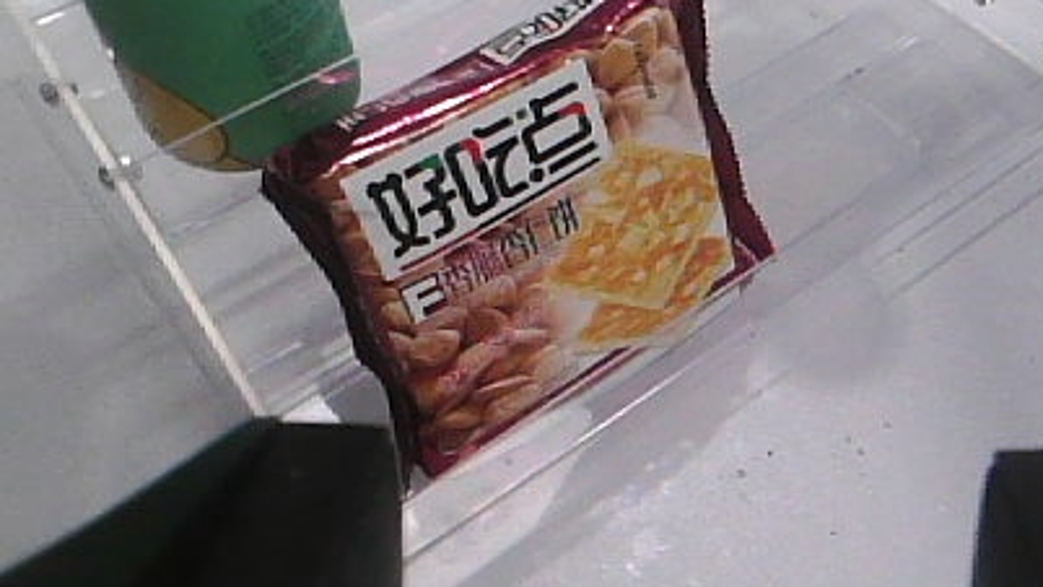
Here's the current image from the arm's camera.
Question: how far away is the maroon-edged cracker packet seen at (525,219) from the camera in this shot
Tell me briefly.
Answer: The camera sees the maroon-edged cracker packet seen at (525,219) at a depth of 382 millimetres.

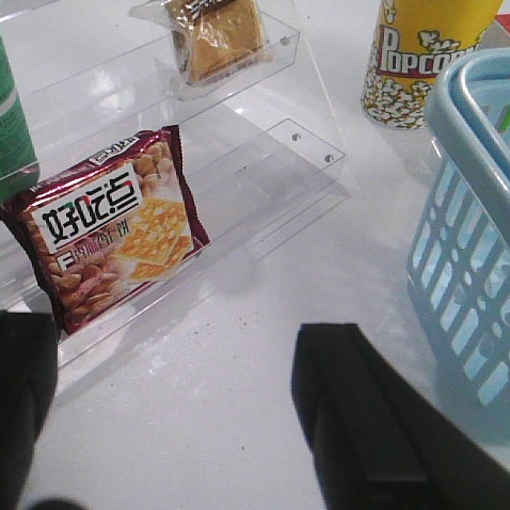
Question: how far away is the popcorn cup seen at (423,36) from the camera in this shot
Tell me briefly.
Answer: The camera sees the popcorn cup seen at (423,36) at a depth of 496 millimetres.

